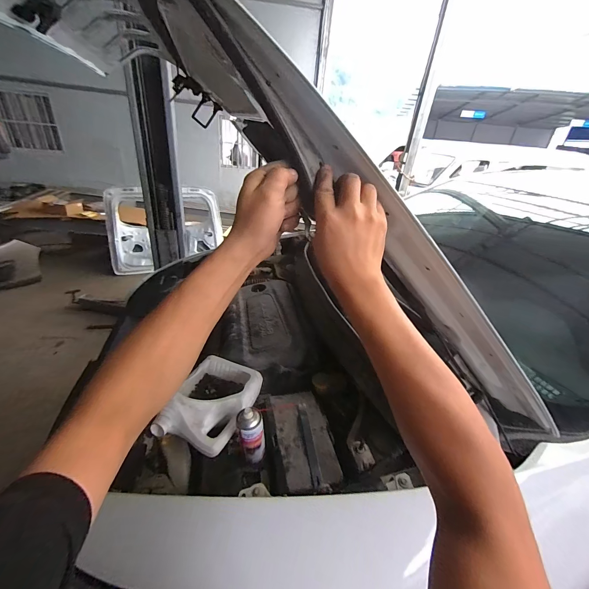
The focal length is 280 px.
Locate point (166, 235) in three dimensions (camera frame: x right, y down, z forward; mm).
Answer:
(-1059, -487, 2326)

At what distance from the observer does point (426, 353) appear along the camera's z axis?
27.4cm

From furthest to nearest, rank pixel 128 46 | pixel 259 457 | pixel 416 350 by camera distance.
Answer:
1. pixel 128 46
2. pixel 259 457
3. pixel 416 350

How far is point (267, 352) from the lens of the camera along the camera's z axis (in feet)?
3.344

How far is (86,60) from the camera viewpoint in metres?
0.856

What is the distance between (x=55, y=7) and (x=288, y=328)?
1020 millimetres

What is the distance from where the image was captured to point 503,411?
710 millimetres

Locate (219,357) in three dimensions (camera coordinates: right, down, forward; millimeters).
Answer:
(-256, 216, 959)

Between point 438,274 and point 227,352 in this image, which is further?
point 227,352

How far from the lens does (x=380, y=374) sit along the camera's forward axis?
293 millimetres

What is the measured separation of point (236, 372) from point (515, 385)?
0.745m

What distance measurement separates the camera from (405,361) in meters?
0.272

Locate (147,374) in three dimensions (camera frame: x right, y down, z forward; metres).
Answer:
(-0.150, 0.083, 0.289)

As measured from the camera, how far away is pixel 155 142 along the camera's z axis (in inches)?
83.52

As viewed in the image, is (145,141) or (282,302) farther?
(145,141)

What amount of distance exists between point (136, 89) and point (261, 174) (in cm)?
237.2

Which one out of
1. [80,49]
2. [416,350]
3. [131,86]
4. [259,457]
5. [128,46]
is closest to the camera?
[416,350]

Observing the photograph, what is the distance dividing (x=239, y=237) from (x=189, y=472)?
0.744 m

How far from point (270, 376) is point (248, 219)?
2.597 feet

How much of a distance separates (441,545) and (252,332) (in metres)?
0.918

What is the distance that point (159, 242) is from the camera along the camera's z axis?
232.4cm

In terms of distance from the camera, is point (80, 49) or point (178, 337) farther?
point (80, 49)

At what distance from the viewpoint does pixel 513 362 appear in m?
0.431
